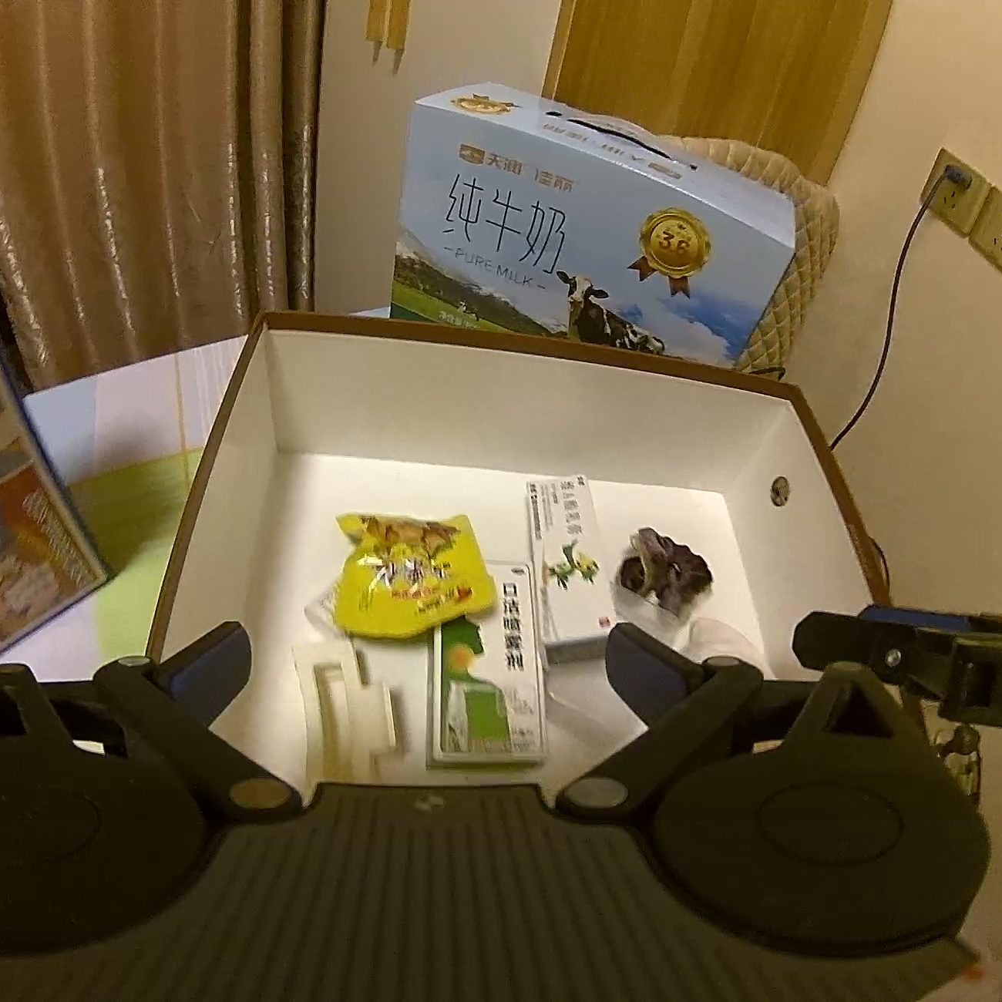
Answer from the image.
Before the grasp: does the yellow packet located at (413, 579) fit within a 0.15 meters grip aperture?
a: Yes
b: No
a
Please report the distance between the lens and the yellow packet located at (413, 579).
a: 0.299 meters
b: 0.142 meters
a
